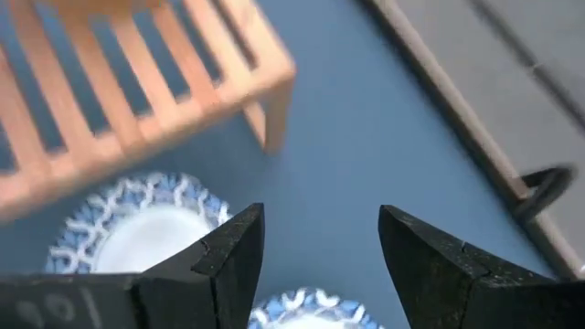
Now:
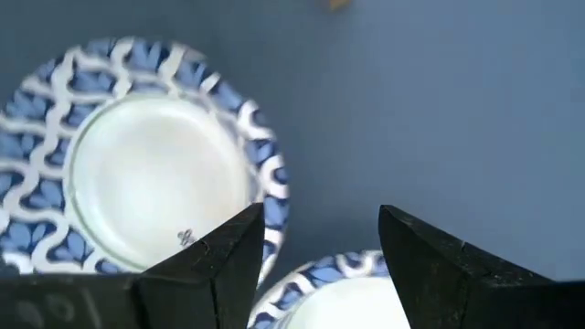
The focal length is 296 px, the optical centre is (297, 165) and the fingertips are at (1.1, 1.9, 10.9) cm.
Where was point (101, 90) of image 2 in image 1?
[133, 204]
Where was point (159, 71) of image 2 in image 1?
[174, 191]
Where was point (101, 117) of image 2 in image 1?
[125, 222]
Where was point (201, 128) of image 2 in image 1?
[191, 225]
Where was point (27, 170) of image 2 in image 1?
[74, 257]
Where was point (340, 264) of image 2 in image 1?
[283, 301]
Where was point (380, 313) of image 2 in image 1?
out of view
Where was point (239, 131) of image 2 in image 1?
[220, 222]
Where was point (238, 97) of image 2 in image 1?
[220, 202]
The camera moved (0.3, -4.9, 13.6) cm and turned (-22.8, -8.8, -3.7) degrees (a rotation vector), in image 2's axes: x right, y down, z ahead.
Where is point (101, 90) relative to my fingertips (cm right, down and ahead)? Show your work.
Match in image 1: (133, 204)
Lens distortion: small
Corrected for the turn = (133, 204) rotated by (22.8, 8.8, 3.7) degrees = (186, 76)
Shift in x = 186 - 101 = 85 px
Pixels from centre = 186 - 297 = -111 px
Depth = (focal length * move right - pixels from centre * move ahead) / shift = (296 * 0.3 - (-111) * 13.6) / 85 = (88.8 - (-1509.6)) / 85 = 1598.4 / 85 = 18.8 cm
Right of the camera: about -12.6 cm
Down from the camera: about -4.8 cm
From the fingertips = (right, down, depth) - fingertips = (-12.6, -4.8, 18.8) - (1.1, 1.9, 10.9) = (-13.7, -6.7, 7.9) cm
Between the fingers? no
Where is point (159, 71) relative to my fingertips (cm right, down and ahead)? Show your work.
Match in image 1: (174, 191)
Lens distortion: small
Corrected for the turn = (174, 191) rotated by (22.8, 8.8, 3.7) degrees = (223, 65)
Shift in x = 223 - 159 = 64 px
Pixels from centre = 223 - 297 = -74 px
Depth = (focal length * move right - pixels from centre * move ahead) / shift = (296 * 0.3 - (-74) * 13.6) / 64 = (88.8 - (-1006.4)) / 64 = 1095.2 / 64 = 17.1 cm
Right of the camera = (x - centre x) * depth / focal length = (159 - 297) * 17.1 / 296 = -8.0 cm
Down from the camera = (y - centre y) * depth / focal length = (71 - 165) * 17.1 / 296 = -5.4 cm
From the fingertips = (right, down, depth) - fingertips = (-8.0, -5.4, 17.1) - (1.1, 1.9, 10.9) = (-9.1, -7.3, 6.2) cm
Between the fingers? no
